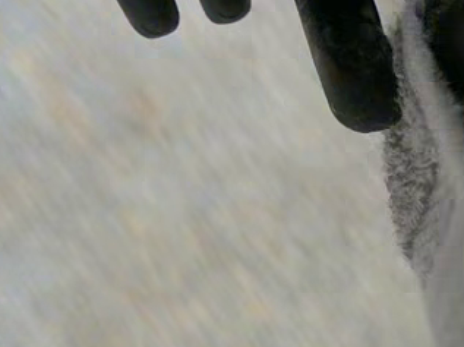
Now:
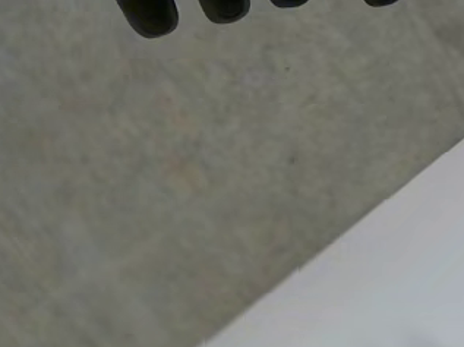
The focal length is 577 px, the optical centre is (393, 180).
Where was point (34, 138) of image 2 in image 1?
[101, 332]
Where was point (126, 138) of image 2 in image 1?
[196, 326]
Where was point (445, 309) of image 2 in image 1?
out of view
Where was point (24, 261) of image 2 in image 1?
out of view
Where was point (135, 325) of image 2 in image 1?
out of view
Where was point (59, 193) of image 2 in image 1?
out of view
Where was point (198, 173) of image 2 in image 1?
out of view
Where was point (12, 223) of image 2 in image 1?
out of view
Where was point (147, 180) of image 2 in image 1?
out of view
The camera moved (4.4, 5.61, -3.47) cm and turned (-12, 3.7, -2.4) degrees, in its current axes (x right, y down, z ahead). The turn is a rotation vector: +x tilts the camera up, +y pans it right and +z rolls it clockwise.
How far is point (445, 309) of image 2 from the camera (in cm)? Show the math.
Same point in image 1: out of view, so can't triangulate
Depth: about 43.8 cm
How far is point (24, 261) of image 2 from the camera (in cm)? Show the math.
Same point in image 1: out of view, so can't triangulate
Depth: about 54.2 cm
